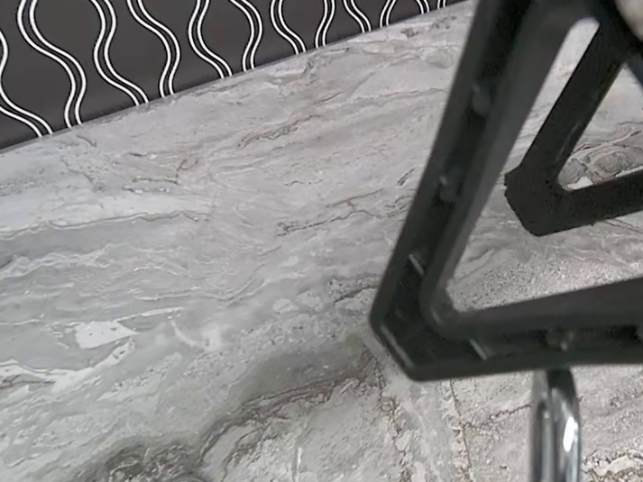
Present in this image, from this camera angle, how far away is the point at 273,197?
1.640 ft

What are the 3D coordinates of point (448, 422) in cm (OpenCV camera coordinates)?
(7.4, 9.8, 34.0)

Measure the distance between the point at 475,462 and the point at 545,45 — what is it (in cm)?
29.2

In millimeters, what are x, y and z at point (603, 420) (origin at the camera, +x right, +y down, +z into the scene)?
(163, 98, 320)

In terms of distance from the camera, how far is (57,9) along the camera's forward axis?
1.930ft

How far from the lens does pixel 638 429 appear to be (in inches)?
12.27

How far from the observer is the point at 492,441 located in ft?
1.070

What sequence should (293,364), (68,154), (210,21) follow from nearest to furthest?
(293,364)
(68,154)
(210,21)

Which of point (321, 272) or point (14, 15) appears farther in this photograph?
point (14, 15)

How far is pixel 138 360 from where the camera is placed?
16.10 inches

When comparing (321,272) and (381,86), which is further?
(381,86)

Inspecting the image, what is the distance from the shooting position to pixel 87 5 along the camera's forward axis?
0.596 metres

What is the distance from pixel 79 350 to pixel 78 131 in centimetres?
23.0

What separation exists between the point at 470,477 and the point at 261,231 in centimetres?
23.5

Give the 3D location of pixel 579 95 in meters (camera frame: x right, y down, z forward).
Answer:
(0.069, -0.037, 0.154)

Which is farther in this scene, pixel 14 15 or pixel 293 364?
pixel 14 15

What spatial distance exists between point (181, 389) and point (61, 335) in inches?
3.57

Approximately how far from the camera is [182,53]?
0.647 m

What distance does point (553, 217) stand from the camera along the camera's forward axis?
166 millimetres

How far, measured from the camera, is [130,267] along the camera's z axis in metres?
0.468

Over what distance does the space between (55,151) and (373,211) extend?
0.868ft

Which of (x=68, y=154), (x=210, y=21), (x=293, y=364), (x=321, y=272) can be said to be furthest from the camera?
(x=210, y=21)
